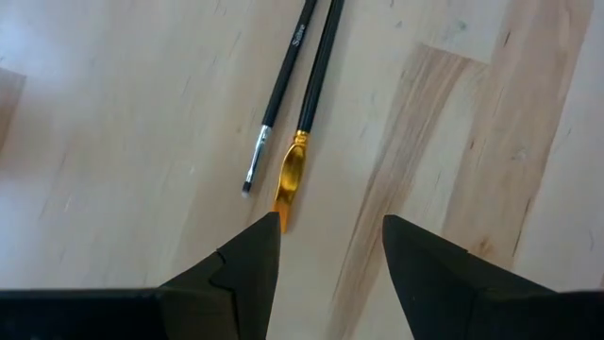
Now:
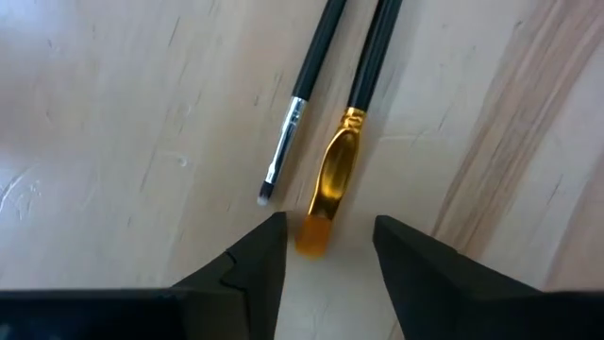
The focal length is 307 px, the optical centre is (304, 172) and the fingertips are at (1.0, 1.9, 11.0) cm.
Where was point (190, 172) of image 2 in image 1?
[196, 177]
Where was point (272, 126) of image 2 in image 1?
[250, 145]
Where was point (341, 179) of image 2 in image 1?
[295, 177]
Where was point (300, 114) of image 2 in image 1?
[267, 136]
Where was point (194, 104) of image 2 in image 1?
[199, 132]
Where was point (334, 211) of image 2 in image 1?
[291, 199]
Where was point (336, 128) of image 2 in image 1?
[290, 144]
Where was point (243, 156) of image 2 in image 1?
[232, 166]
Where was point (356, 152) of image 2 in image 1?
[304, 160]
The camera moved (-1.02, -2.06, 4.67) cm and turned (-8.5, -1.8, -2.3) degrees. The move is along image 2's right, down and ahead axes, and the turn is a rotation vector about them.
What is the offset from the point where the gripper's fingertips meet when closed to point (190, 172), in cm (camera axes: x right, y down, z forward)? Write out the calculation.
Same point in image 1: (196, 177)
Lens distortion: small
Corrected for the turn = (196, 177) rotated by (8.5, 1.8, 2.3) degrees = (207, 127)
Disparity in y = 127 - 172 = -45 px
Pixels from centre = 127 - 172 = -45 px
Depth = (focal length * move down - pixels from centre * move ahead) / disparity = (307 * (-2.06) - (-45) * 4.67) / (-45) = (-632.42 - (-210.15)) / (-45) = -422.27 / (-45) = 9.4 cm
Right of the camera = (x - centre x) * depth / focal length = (190 - 304) * 9.4 / 307 = -3.5 cm
Down from the camera = (y - centre y) * depth / focal length = (172 - 172) * 9.4 / 307 = 0.0 cm
Offset = (right, down, depth) - fingertips = (-3.5, 0.0, 9.4) - (1.0, 1.9, 11.0) = (-4.5, -1.9, -1.6) cm
Between the fingers? no
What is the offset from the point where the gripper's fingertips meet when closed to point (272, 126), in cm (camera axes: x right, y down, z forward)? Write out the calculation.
Same point in image 1: (250, 145)
Lens distortion: small
Corrected for the turn = (250, 145) rotated by (8.5, 1.8, 2.3) degrees = (261, 96)
Disparity in y = 96 - 126 = -30 px
Pixels from centre = 96 - 172 = -76 px
Depth = (focal length * move down - pixels from centre * move ahead) / disparity = (307 * (-2.06) - (-76) * 4.67) / (-30) = (-632.42 - (-354.92)) / (-30) = -277.5 / (-30) = 9.2 cm
Right of the camera = (x - centre x) * depth / focal length = (272 - 304) * 9.2 / 307 = -1.0 cm
Down from the camera = (y - centre y) * depth / focal length = (126 - 172) * 9.2 / 307 = -1.4 cm
Offset = (right, down, depth) - fingertips = (-1.0, -1.4, 9.2) - (1.0, 1.9, 11.0) = (-2.0, -3.3, -1.8) cm
Between the fingers? no
